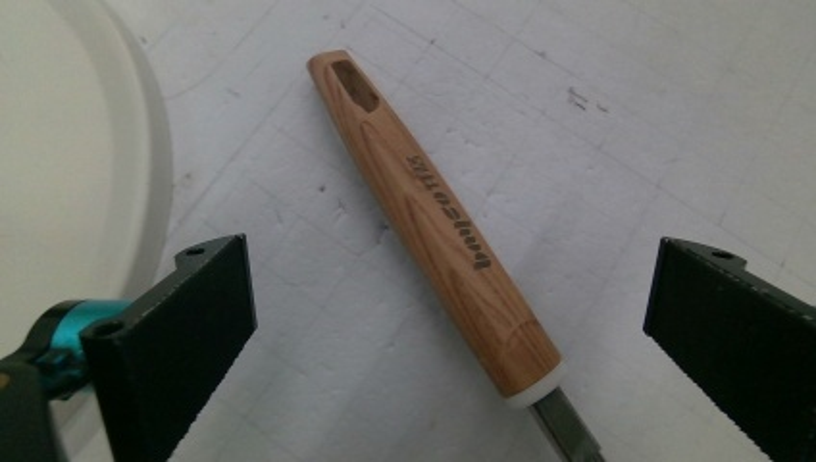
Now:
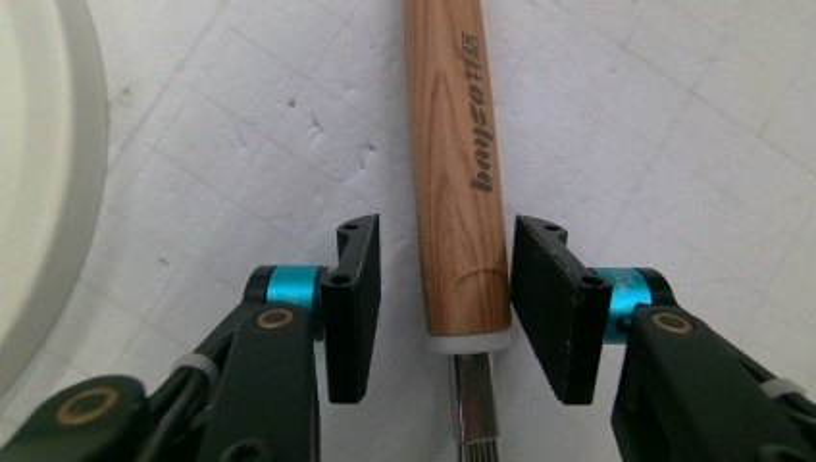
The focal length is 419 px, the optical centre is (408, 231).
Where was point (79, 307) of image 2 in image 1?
hidden
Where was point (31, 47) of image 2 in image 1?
[123, 143]
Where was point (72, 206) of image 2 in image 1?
[136, 270]
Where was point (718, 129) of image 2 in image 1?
[683, 218]
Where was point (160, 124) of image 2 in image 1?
[213, 203]
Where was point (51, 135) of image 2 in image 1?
[128, 212]
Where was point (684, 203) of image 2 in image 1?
hidden
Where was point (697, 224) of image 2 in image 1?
hidden
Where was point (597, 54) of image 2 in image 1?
[577, 154]
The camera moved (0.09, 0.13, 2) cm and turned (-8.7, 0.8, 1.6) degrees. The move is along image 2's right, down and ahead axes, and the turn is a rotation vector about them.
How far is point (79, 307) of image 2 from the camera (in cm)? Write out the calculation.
In image 1: hidden, so can't triangulate
Depth ≈ 10.9 cm
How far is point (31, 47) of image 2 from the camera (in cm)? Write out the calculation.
In image 1: (123, 143)
Lens distortion: small
Corrected for the turn = (123, 143) rotated by (8.7, -0.8, -1.6) degrees = (98, 81)
Parallax in x = 98 - 31 = 67 px
Pixels from centre = 98 - 408 = -310 px
Depth = (focal length × move right - pixels from centre × move ahead) / parallax = (419 × 0.09 - (-310) × 2) / 67 = (37.71 - (-620)) / 67 = 657.71 / 67 = 9.8 cm
